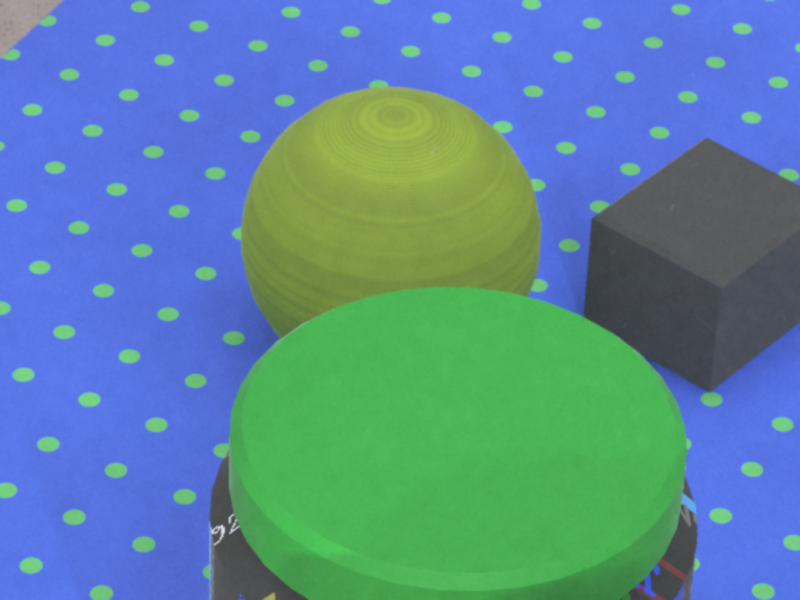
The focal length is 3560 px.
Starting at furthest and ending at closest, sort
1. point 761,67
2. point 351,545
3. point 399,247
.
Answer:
point 761,67 → point 399,247 → point 351,545

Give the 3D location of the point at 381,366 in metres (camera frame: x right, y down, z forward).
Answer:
(-0.003, 0.011, 0.600)

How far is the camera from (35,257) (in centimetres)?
83.5

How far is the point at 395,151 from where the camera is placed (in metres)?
0.76

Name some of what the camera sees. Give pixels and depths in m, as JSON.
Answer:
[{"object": "block", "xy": [698, 264], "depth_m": 0.787}]

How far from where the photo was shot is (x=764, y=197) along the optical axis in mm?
807

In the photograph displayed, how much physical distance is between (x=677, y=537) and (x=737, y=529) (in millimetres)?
177

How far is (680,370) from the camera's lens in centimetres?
80.5

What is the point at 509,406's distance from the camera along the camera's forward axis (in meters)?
0.59

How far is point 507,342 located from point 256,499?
57mm

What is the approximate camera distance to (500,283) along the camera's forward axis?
77.0 cm

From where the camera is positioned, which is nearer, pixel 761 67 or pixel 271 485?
pixel 271 485

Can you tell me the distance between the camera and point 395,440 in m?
0.59

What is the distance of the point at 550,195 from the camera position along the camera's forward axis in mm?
860

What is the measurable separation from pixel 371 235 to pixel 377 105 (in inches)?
1.28

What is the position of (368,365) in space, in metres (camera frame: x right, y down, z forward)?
(-0.005, 0.011, 0.600)

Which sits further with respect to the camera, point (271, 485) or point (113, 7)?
point (113, 7)

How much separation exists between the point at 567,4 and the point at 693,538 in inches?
13.60
